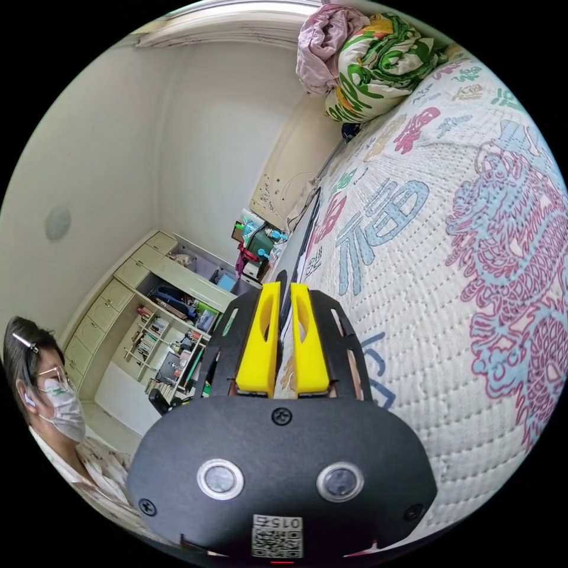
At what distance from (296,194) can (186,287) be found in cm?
284.9

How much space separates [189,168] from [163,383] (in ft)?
12.890

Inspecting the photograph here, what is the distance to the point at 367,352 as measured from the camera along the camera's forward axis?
0.158m

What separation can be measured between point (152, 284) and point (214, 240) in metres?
1.799

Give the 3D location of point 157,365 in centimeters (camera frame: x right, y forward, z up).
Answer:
(-271.9, 270.5, -167.3)

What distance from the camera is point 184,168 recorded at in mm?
2249

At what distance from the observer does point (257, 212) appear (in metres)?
2.610

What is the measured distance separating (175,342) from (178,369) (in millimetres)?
762

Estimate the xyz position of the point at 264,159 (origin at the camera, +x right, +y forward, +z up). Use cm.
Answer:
(-28.7, 202.1, 190.9)

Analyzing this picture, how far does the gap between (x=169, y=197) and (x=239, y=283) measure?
2.629 meters

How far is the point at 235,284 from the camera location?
4.014m

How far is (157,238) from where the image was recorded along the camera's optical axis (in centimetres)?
338.2

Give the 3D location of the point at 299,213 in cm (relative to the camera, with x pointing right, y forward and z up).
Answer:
(19.3, 191.2, 91.9)

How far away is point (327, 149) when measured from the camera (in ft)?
5.480

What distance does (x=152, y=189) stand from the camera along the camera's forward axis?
2.580 m

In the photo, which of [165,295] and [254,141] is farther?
[165,295]

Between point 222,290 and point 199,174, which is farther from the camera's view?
point 222,290

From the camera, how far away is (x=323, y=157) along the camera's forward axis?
174.9 centimetres

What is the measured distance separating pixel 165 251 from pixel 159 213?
37.54 inches

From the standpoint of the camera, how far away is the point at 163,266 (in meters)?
3.166
